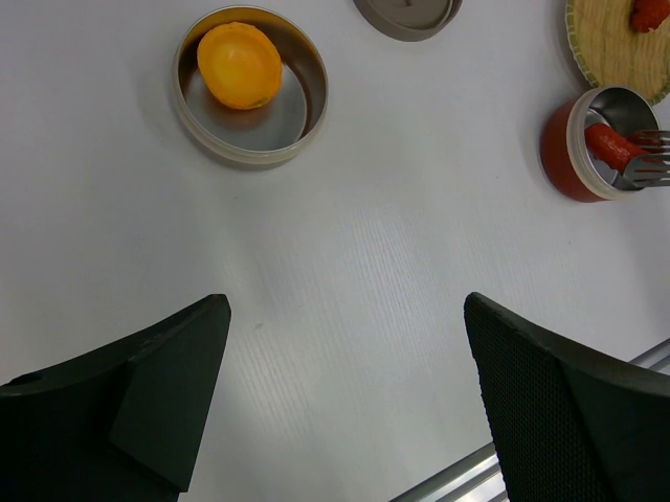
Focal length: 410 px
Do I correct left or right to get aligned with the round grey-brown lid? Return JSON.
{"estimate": "right"}
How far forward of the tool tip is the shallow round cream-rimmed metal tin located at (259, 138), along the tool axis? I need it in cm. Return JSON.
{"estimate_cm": 20.9}
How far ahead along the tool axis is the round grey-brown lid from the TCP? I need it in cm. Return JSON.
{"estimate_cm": 33.4}
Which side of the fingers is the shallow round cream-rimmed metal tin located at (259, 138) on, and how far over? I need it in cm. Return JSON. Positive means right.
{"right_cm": -7.1}
